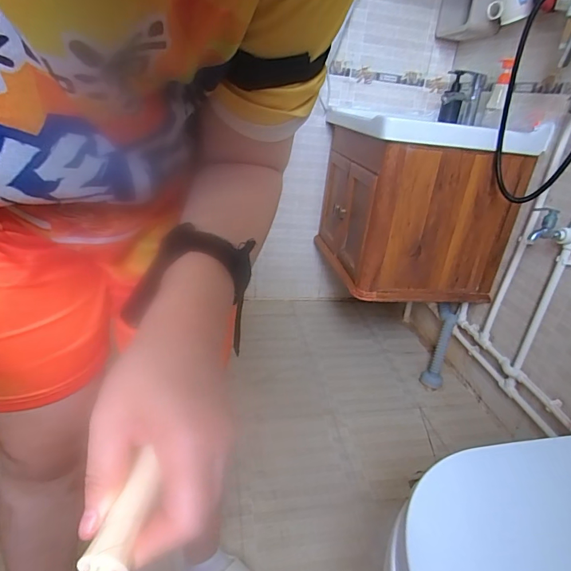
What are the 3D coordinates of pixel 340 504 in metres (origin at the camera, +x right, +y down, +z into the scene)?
(0.129, 0.510, 0.911)

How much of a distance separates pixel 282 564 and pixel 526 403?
75.6 cm

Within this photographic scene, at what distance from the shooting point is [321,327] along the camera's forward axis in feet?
5.348

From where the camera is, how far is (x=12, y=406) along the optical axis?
40.7 cm

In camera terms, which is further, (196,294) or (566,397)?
(566,397)

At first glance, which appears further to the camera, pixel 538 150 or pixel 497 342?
pixel 497 342

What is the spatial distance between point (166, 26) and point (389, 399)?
3.992ft

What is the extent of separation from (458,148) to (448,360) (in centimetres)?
75.8

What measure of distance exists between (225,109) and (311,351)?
1247 millimetres

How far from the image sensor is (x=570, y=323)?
0.968 metres

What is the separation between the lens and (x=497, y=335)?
3.825 feet

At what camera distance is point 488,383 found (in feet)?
4.115

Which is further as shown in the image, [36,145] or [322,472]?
[322,472]

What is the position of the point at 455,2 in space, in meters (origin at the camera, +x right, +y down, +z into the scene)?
(0.527, -0.872, 1.251)

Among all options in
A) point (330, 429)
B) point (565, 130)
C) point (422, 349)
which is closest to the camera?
point (565, 130)

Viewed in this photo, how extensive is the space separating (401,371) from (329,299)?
0.532 meters

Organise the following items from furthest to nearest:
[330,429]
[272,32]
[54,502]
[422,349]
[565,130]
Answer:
[422,349], [330,429], [565,130], [54,502], [272,32]

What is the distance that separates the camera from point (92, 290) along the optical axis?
0.463 metres

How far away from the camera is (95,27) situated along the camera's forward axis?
181 mm

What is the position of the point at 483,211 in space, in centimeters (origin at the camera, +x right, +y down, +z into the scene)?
(54.8, -20.3, 109.9)

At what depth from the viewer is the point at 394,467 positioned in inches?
39.43

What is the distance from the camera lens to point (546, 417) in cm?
99.0

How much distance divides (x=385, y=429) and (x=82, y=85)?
1.129 meters
